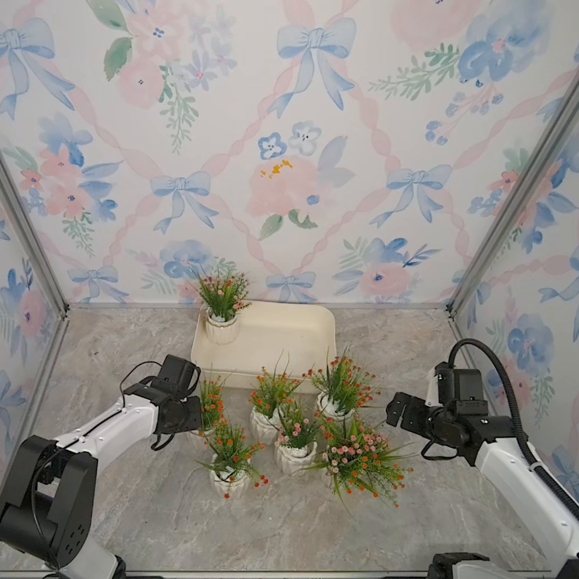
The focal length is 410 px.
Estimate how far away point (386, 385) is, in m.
1.059
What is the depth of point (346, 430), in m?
0.821
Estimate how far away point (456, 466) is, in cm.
92.6
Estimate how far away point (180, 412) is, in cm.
77.6
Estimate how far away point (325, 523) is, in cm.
84.7
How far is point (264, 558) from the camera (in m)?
0.808
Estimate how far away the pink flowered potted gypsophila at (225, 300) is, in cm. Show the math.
Edge pixels: (203, 303), (247, 297)
Real span ≈ 11.9 cm
Apparent span = √((247 − 203)² + (303 − 297)²) = 44 px
Depth = focal length × real span / apparent span = 410 × 11.9 / 44 = 110.9 cm
